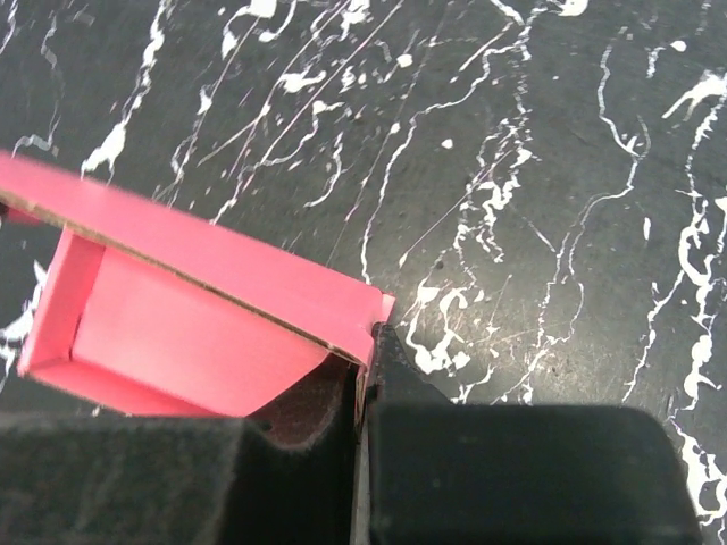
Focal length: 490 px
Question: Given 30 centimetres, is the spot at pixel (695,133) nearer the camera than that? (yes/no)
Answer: yes

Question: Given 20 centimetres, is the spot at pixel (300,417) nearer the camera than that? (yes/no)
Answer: yes

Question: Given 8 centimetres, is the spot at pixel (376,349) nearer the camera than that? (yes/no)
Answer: no

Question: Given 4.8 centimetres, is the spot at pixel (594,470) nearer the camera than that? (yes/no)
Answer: yes

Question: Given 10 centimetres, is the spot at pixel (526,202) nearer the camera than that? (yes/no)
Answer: no

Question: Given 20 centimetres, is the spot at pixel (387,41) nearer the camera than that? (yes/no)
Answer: no

